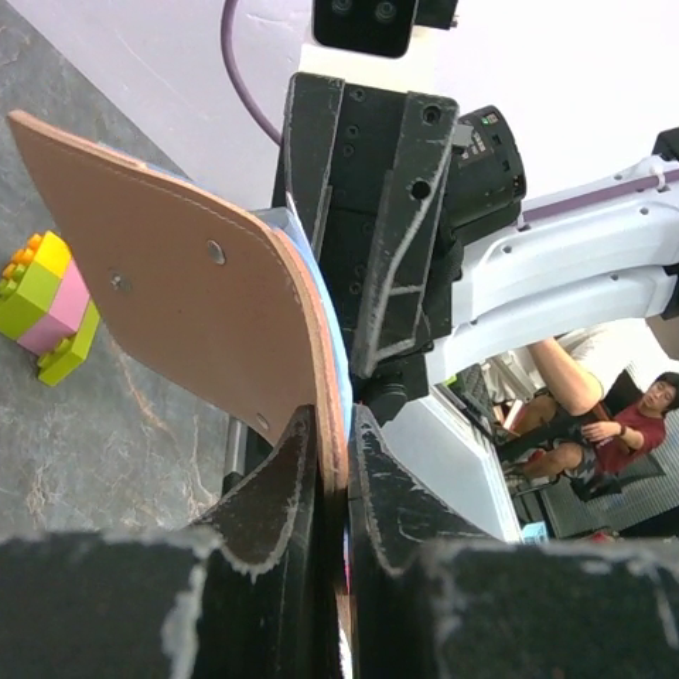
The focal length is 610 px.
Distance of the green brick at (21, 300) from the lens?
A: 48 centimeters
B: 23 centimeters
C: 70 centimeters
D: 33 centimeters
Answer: D
